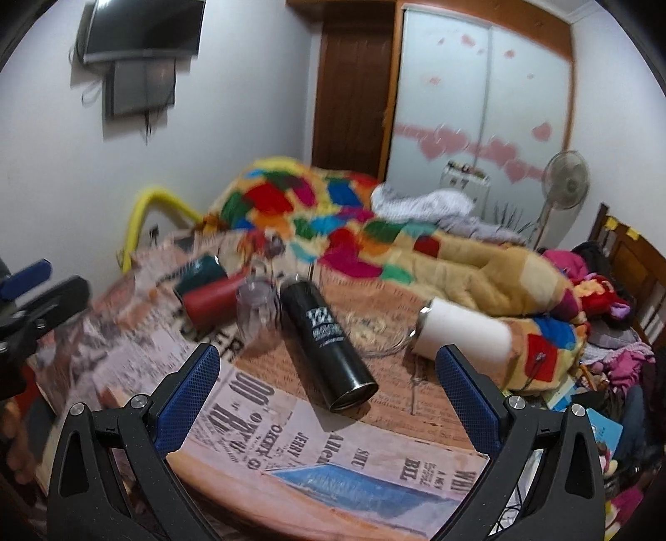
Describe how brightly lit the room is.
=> Brightly lit
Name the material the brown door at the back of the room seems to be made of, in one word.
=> Wood
Compute the depth of the black tumbler at pixel (x=327, y=343) in camera coordinates.
=> Depth: 0.293 meters.
Who is nearer to the camera, the white cup at pixel (x=462, y=333) or the spot at (x=284, y=199)?
=> The white cup at pixel (x=462, y=333), it seems.
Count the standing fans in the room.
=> One fan
